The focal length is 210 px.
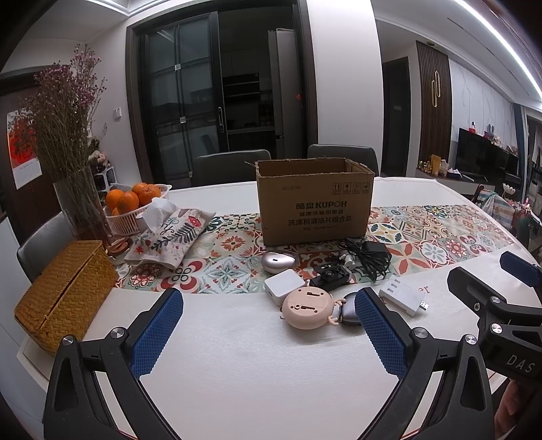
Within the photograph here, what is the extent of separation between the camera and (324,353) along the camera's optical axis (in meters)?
0.23

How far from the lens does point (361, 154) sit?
3.048 feet

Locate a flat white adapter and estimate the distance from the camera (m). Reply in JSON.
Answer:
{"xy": [403, 293], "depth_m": 0.269}

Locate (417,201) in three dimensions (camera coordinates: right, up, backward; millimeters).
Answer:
(515, 99, -585)

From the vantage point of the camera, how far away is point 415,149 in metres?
2.24

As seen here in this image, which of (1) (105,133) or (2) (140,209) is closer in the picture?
(2) (140,209)

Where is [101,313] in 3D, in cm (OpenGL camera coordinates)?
(-32.0, -15.9, -27.8)

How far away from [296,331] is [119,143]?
2.02 metres

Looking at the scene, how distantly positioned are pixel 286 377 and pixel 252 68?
6.576ft

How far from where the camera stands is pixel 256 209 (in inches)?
23.49

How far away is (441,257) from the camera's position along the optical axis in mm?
343

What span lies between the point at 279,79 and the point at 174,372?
1.90 metres

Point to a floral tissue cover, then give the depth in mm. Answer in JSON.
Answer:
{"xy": [169, 234], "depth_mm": 395}

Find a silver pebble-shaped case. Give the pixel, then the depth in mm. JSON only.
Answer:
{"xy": [278, 261], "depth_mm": 353}

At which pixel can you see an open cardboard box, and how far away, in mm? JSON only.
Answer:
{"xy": [315, 203], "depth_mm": 381}

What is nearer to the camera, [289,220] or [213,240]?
[289,220]

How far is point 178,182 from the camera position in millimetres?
1774

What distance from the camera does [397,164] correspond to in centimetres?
288.3

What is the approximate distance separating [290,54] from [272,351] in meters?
1.93

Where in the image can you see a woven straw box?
(64,296)

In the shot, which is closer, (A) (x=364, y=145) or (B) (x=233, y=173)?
(B) (x=233, y=173)

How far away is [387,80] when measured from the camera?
2.44 metres

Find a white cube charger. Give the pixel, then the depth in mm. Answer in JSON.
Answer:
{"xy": [284, 286], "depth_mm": 308}
